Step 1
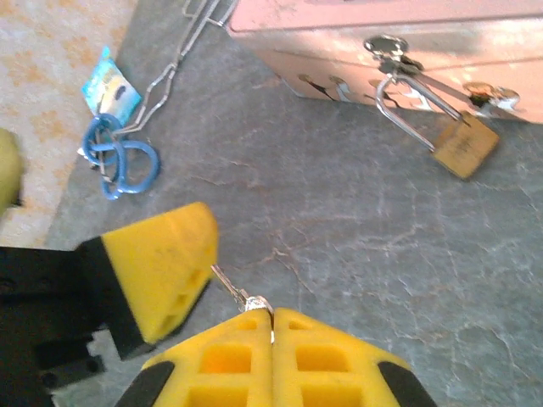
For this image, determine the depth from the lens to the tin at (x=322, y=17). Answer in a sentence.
Relative to the camera, the tin at (x=322, y=17) sits at a depth of 18.0 centimeters.
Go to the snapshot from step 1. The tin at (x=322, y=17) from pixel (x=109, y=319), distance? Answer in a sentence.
Taking depth into account, the tin at (x=322, y=17) and pixel (x=109, y=319) are 18.8 centimeters apart.
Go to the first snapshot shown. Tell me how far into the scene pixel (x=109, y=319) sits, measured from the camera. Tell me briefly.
In camera coordinates, pixel (x=109, y=319) has a depth of 15.2 centimeters.
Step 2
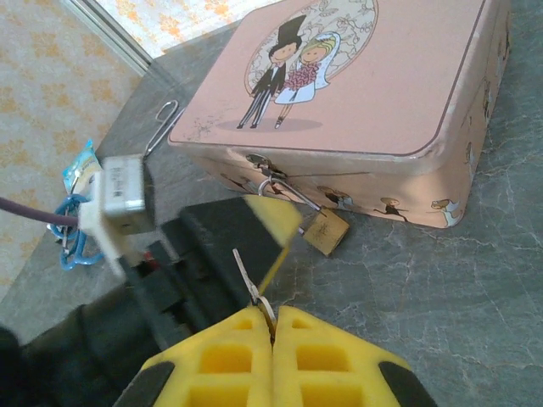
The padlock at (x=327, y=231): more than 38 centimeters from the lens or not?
no
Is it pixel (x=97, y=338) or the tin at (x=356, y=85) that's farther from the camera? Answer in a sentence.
Comparing how far pixel (x=97, y=338) and the tin at (x=356, y=85) are from the camera, the farther is the tin at (x=356, y=85).
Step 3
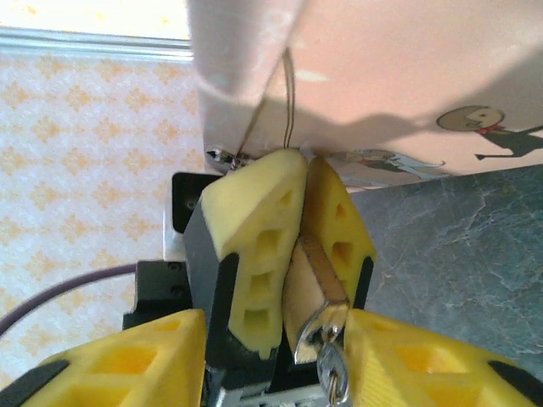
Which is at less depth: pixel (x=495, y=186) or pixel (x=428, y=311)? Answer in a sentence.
Of pixel (x=495, y=186) and pixel (x=428, y=311), nearest the camera position is pixel (x=495, y=186).
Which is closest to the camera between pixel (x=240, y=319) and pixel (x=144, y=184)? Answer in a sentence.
For pixel (x=240, y=319) versus pixel (x=144, y=184), closer to the camera is pixel (x=240, y=319).
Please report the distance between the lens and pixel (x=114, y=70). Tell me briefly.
Pixel (x=114, y=70) appears at a camera distance of 73.5 centimeters.
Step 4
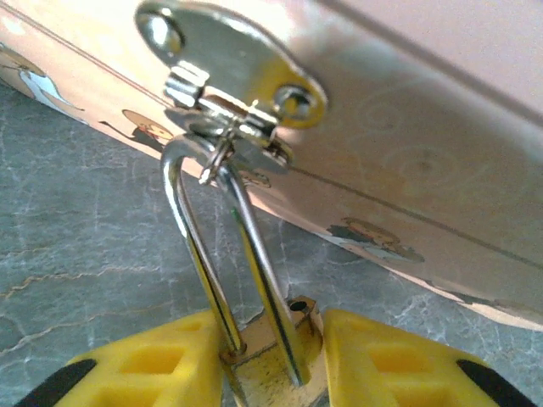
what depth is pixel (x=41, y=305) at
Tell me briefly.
Pixel (x=41, y=305) lies at roughly 9.4 centimeters from the camera.
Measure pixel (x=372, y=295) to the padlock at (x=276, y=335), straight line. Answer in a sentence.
The real-world distance between pixel (x=372, y=295) and the padlock at (x=276, y=335) is approximately 5.0 centimeters.
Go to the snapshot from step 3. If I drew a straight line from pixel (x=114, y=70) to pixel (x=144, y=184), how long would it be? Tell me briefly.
The distance of pixel (x=114, y=70) from pixel (x=144, y=184) is about 26.7 centimeters.
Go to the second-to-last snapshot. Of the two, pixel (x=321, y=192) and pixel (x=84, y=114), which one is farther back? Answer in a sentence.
Between pixel (x=84, y=114) and pixel (x=321, y=192), the one that lies farther from the camera is pixel (x=84, y=114).
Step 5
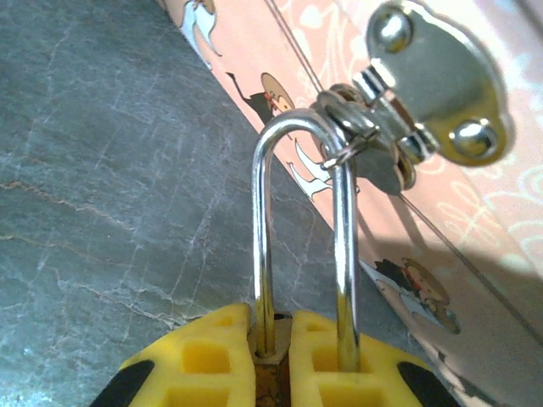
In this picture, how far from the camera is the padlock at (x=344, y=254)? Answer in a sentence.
The padlock at (x=344, y=254) appears at a camera distance of 6.0 centimeters.
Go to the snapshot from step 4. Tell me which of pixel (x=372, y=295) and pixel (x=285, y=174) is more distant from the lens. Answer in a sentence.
Of pixel (x=372, y=295) and pixel (x=285, y=174), the one with the larger depth is pixel (x=372, y=295).
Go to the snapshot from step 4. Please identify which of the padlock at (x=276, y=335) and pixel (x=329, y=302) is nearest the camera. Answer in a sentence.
From the camera's viewpoint, the closer of the padlock at (x=276, y=335) and pixel (x=329, y=302) is the padlock at (x=276, y=335).
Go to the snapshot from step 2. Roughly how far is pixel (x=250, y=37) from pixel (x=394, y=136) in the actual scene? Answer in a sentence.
A straight line from pixel (x=250, y=37) to pixel (x=394, y=136) would be 21.4 centimeters long.
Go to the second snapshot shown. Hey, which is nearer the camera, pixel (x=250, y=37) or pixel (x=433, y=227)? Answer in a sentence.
Between pixel (x=250, y=37) and pixel (x=433, y=227), the lens is nearest to pixel (x=433, y=227).
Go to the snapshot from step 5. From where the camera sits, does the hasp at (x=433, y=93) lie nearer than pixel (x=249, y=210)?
yes
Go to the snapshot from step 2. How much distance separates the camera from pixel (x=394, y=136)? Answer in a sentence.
Judging by eye, pixel (x=394, y=136) is 17.1 centimeters from the camera.
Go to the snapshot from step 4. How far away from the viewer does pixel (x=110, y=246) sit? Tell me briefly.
The distance between the lens and pixel (x=110, y=246) is 10.1 centimeters.
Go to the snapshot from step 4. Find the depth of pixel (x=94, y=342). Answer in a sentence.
Seen from the camera, pixel (x=94, y=342) lies at a depth of 9.5 centimeters.
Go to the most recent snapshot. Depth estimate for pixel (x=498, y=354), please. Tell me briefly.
The camera is separated from pixel (x=498, y=354) by 7.6 centimeters.
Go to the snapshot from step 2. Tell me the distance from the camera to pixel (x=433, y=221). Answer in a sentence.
Seen from the camera, pixel (x=433, y=221) lies at a depth of 21.6 centimeters.
